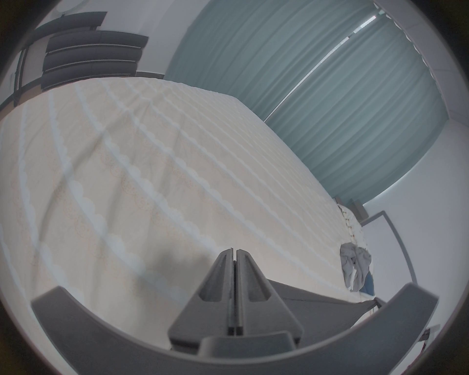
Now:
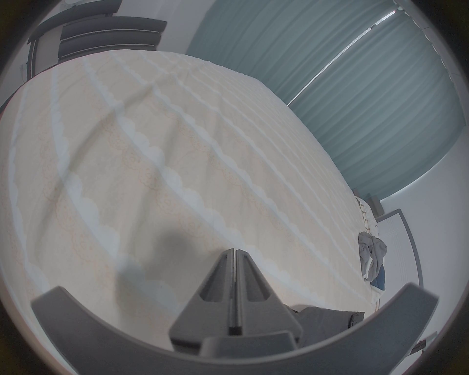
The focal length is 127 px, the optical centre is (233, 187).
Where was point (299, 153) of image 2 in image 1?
[268, 179]
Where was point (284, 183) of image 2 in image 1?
[242, 223]
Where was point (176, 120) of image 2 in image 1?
[122, 174]
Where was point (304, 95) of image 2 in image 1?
[282, 109]
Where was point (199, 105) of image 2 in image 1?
[150, 147]
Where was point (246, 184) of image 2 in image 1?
[192, 237]
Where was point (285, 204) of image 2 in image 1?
[241, 247]
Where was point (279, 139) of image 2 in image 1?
[244, 168]
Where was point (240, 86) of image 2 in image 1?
[208, 110]
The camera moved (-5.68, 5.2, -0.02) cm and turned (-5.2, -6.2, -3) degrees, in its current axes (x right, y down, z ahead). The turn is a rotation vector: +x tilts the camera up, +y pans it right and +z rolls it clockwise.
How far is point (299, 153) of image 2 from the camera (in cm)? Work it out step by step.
Same point in image 1: (268, 179)
Lens distortion: too large to triangulate
Estimated depth ≈ 35.7 cm
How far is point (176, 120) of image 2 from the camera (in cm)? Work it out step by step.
Same point in image 1: (122, 174)
Lens distortion: too large to triangulate
Estimated depth ≈ 14.8 cm
